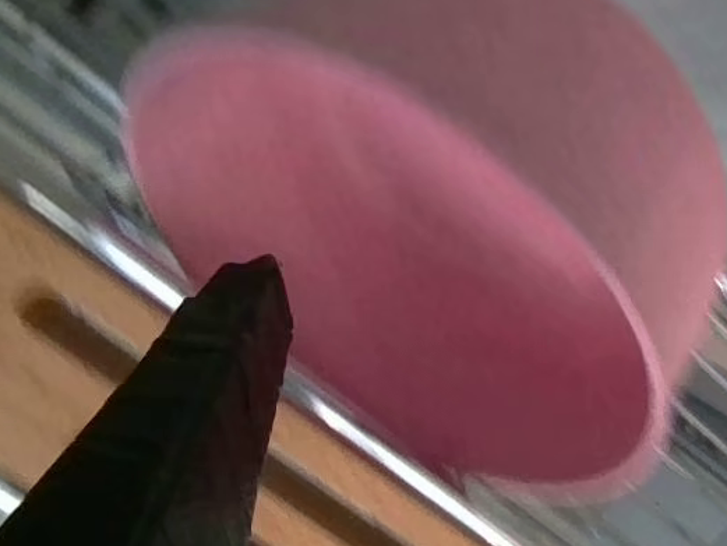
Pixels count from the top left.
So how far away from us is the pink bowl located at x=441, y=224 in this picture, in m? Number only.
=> 0.23
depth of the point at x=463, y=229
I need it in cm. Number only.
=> 23
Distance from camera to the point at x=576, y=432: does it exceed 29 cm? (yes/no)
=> no
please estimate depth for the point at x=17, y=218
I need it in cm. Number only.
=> 20
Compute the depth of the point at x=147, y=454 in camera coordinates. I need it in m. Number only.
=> 0.09
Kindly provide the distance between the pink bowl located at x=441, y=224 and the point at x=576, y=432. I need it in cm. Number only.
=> 6
